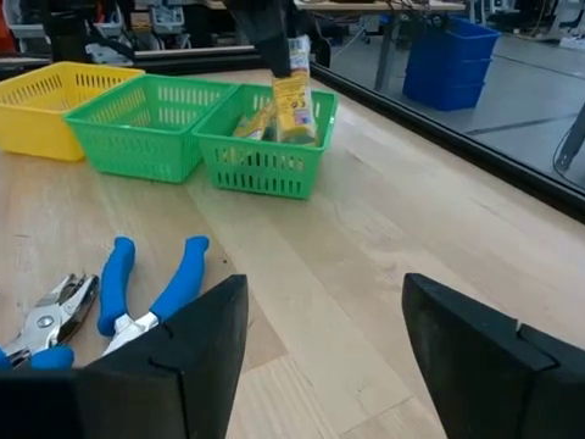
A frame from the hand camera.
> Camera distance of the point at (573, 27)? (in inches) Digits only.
182.7
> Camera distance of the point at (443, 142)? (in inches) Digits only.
18.5
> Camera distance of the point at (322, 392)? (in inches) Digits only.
7.9
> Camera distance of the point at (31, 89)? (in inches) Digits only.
17.1
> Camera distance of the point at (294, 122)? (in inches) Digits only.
13.6
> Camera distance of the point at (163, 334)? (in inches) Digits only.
2.7
